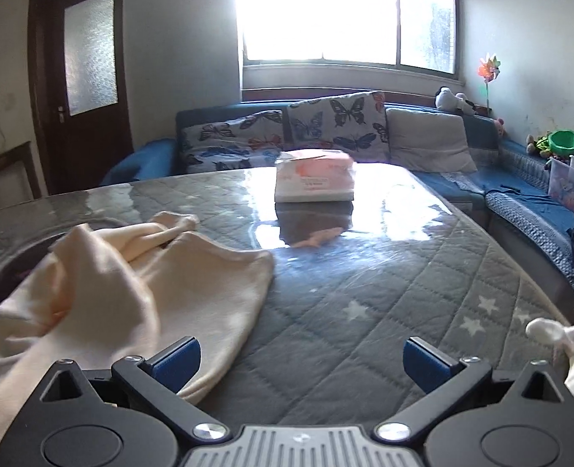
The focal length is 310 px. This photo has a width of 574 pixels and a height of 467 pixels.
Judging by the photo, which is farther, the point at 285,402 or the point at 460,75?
the point at 460,75

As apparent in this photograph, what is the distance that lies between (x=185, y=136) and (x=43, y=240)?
1.493 metres

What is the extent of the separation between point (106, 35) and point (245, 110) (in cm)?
141.4

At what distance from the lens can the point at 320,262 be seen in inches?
12.79

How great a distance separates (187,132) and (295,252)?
66.67 inches

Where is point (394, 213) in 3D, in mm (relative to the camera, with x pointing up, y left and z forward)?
(31, -154, 434)

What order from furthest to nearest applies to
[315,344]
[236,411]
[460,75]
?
[460,75]
[315,344]
[236,411]

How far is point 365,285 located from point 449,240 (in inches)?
6.11

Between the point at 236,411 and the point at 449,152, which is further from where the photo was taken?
the point at 449,152

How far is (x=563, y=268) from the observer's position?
0.890m

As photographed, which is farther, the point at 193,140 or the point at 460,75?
the point at 460,75

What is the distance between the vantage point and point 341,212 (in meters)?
0.442

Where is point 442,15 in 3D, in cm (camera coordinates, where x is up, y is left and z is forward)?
(222.2, -148.5, 226.4)

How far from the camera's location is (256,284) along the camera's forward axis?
28.2 cm

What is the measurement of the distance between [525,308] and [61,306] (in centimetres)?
42.7

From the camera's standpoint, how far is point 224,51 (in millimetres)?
1778

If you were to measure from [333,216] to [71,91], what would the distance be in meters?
2.647

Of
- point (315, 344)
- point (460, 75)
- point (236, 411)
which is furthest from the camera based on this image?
point (460, 75)

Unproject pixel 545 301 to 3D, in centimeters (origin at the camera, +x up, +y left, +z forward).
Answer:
(-6.3, -26.4, 23.4)

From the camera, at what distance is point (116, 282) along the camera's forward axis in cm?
22.3

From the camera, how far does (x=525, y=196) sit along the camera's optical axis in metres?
1.388

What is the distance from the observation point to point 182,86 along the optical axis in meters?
1.824

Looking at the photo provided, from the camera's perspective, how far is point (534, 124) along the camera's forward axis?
1.646m
